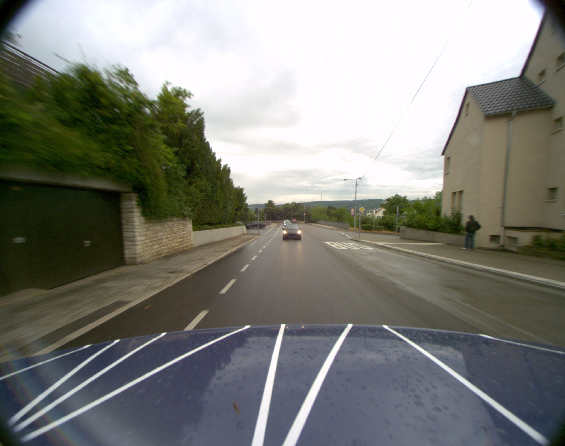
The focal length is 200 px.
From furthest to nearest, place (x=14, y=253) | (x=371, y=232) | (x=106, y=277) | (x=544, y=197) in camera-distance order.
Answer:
(x=371, y=232) > (x=544, y=197) > (x=106, y=277) > (x=14, y=253)

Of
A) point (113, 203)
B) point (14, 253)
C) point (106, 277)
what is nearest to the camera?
point (14, 253)

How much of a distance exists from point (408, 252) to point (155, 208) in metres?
11.9

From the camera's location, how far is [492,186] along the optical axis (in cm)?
1041

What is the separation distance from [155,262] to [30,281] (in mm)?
3700

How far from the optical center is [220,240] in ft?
53.5

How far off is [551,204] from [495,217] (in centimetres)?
188

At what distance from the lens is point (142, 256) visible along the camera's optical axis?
24.3 ft

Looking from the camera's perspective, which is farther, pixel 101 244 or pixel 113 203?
pixel 113 203

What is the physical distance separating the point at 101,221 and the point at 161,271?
2380mm

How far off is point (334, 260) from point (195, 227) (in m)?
9.35

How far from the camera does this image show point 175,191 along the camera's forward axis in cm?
1008

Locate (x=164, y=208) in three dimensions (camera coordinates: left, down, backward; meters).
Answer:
(4.94, -0.67, -8.20)

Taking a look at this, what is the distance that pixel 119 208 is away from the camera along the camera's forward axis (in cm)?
687

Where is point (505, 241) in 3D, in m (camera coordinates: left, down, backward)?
(-11.51, 0.83, -10.28)

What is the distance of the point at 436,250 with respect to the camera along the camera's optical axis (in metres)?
11.1

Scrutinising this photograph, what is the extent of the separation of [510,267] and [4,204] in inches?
555

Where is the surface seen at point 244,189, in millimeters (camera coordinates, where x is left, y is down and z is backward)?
(4659, -4283, -23610)

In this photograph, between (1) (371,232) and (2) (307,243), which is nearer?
(2) (307,243)

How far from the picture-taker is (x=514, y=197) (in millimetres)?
10120

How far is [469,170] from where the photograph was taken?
11.9 meters

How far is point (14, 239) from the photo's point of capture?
14.0 ft

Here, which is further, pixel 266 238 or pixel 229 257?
pixel 266 238
